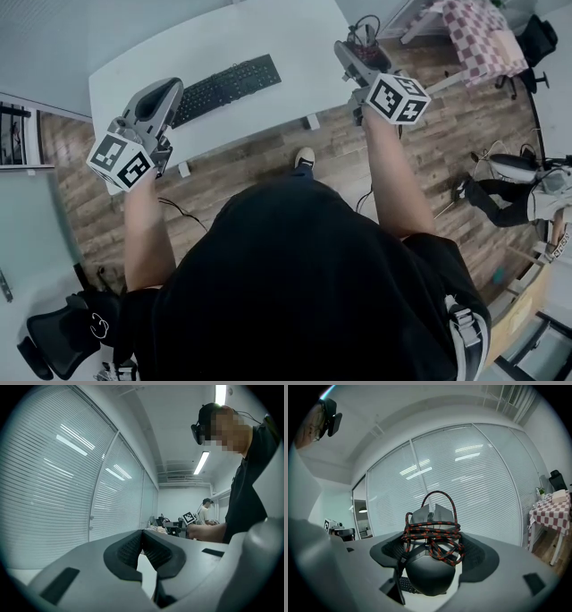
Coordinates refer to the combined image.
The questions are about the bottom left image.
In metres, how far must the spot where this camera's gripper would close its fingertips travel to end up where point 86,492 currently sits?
0.692

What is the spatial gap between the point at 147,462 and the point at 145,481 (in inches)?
33.61

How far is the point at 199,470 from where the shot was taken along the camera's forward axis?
8.021ft

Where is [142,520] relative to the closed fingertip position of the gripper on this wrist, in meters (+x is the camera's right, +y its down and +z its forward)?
(-0.010, 0.562, 1.693)

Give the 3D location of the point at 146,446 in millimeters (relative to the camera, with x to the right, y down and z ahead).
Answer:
(192, -2098, 2272)

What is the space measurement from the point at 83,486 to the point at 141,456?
1.700m

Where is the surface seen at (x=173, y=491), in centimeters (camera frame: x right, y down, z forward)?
(215.7, -45.4, 427.1)

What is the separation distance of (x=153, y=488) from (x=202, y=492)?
12.263 ft

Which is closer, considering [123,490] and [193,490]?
[123,490]

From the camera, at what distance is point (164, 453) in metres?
2.777

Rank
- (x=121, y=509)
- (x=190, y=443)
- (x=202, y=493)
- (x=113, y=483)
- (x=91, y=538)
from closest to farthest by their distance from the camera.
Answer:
(x=91, y=538) → (x=113, y=483) → (x=121, y=509) → (x=190, y=443) → (x=202, y=493)

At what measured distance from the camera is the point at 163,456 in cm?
298.8

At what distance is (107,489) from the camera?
0.774 meters

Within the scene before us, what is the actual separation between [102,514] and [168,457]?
369.0 centimetres

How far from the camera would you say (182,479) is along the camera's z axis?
3.958 meters

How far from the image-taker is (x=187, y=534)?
0.966 feet

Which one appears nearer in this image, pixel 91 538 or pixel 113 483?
pixel 91 538

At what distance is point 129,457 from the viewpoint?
1222mm

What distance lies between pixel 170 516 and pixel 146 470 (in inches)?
123.50

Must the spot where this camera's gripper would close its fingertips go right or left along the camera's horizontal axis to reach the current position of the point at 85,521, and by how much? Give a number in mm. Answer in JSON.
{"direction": "left", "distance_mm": 553}

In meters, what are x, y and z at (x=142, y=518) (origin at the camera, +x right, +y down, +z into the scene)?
(0.010, 0.589, 1.841)

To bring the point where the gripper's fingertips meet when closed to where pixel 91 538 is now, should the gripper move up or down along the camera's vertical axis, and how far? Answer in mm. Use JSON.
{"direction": "down", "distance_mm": 362}

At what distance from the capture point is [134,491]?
142.2 cm

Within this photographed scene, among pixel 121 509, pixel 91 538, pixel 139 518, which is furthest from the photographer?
pixel 139 518

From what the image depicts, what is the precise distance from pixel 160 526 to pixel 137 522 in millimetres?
1271

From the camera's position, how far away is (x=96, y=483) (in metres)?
0.622
